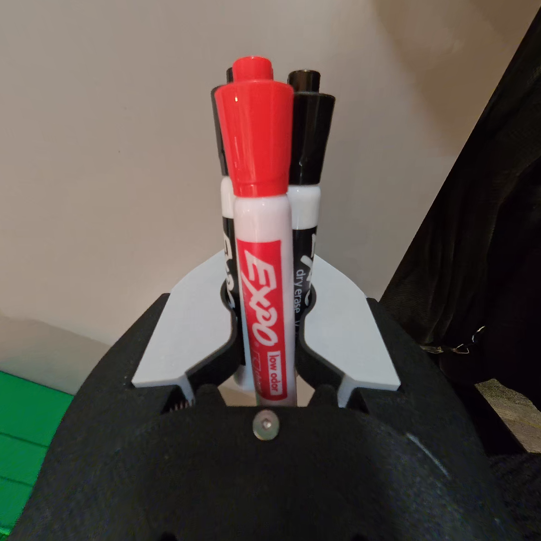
camera distance: the red-capped marker at (260, 204) less than the surface at (69, 268)? Write 1 for yes and 0 for no. Answer: 1
camera distance: the surface at (232, 9) less than the surface at (303, 289)? Write 1 for yes and 0 for no. Answer: 0
camera distance: the surface at (0, 46) less than the surface at (347, 355)? Write 1 for yes and 0 for no. Answer: 0
camera distance: the surface at (365, 355) less than the surface at (521, 49)? Write 1 for yes and 0 for no. Answer: 1
